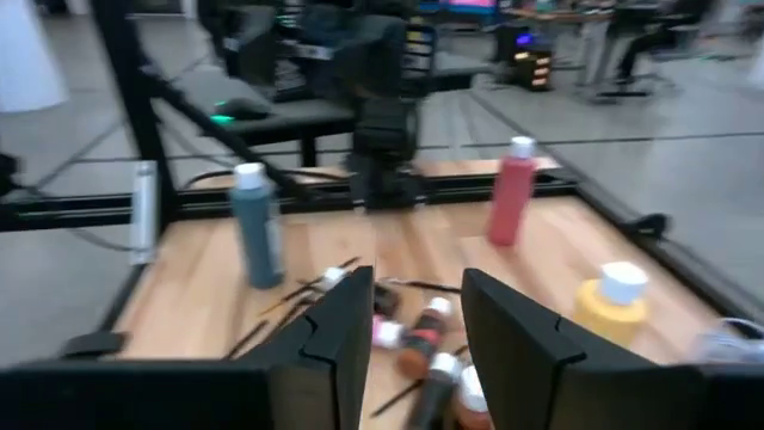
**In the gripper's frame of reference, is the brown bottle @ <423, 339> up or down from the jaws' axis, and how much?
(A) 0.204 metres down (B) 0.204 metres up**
(A)

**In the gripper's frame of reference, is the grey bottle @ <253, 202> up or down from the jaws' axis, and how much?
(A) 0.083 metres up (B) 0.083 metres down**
(B)

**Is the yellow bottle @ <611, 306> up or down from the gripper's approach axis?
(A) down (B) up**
(A)

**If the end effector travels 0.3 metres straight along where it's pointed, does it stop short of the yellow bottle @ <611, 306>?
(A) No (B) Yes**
(A)

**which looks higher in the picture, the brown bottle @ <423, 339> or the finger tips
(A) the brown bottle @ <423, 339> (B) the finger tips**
(B)

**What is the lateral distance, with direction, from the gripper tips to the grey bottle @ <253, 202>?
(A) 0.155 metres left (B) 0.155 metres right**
(A)

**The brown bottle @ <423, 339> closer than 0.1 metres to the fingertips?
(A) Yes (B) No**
(B)

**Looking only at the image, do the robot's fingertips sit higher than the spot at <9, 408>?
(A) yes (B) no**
(A)

